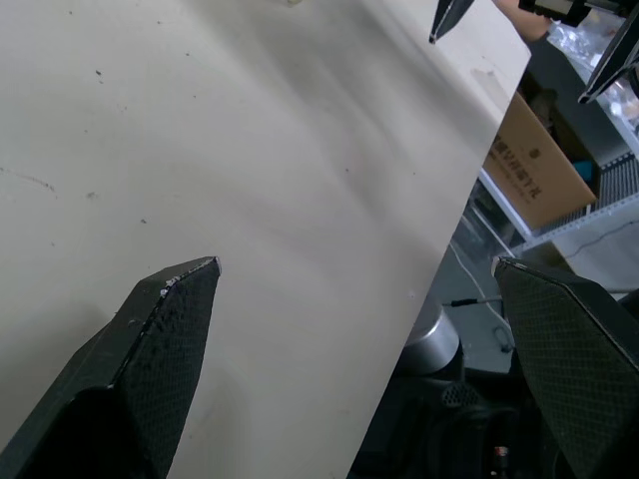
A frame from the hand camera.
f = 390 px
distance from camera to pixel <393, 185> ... 19.7 centimeters
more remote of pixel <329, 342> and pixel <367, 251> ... pixel <367, 251>
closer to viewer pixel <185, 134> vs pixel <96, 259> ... pixel <96, 259>
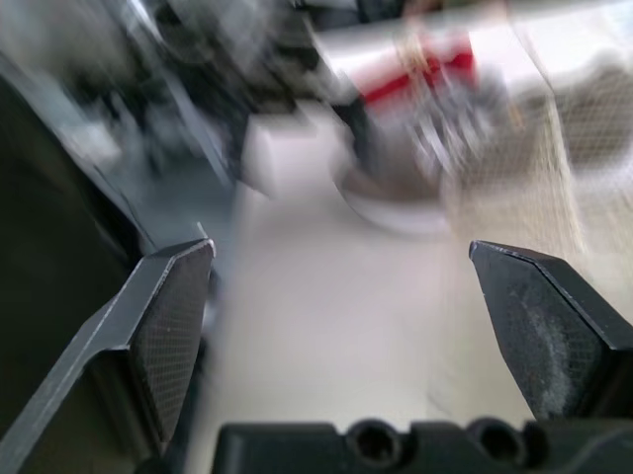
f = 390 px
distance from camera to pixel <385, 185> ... 33.9 centimeters
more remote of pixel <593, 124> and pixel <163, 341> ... pixel <593, 124>
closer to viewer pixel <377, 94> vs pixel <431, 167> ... pixel <431, 167>
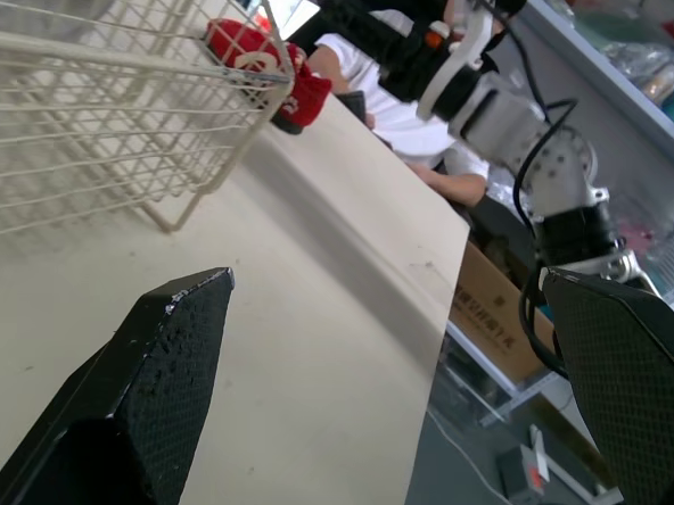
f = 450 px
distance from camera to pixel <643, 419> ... 6.6 centimeters
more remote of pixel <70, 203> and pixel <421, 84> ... pixel <421, 84>
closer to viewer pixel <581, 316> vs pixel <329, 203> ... pixel <581, 316>
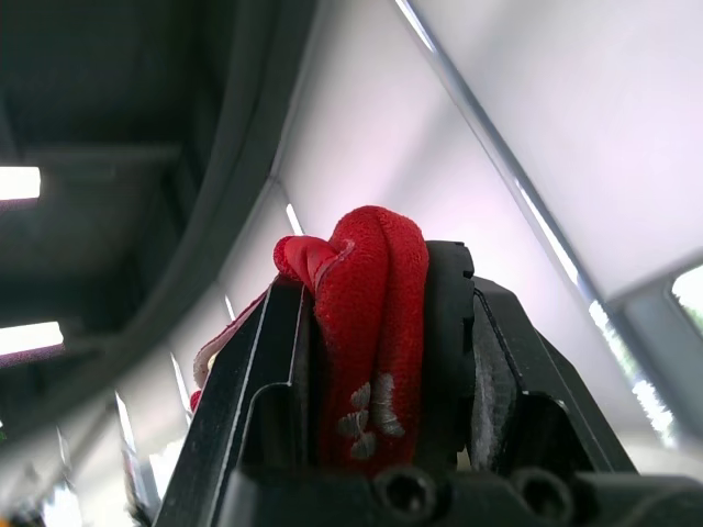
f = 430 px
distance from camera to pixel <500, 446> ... 6.7 centimeters
